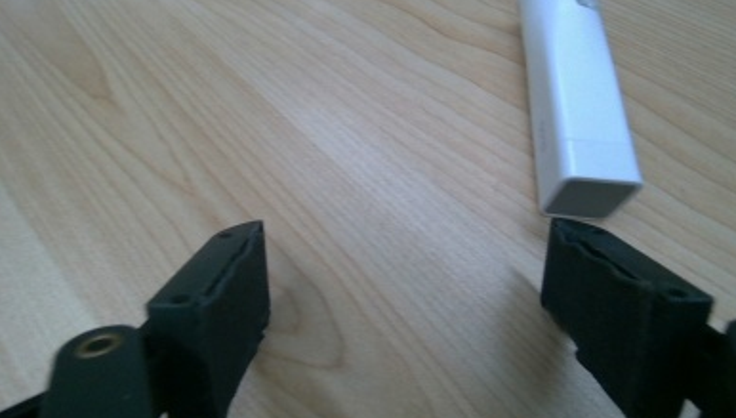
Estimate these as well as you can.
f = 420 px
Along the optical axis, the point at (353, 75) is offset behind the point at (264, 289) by 4.8 centimeters.
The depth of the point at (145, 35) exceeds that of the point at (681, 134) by 2.5 centimeters.
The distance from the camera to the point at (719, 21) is 16.0 centimeters.
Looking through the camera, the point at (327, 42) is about 15.4 centimeters away.
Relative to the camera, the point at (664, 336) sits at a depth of 6.2 centimeters.
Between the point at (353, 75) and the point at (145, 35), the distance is 8.2 centimeters.
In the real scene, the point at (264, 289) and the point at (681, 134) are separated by 13.6 centimeters, point to point.
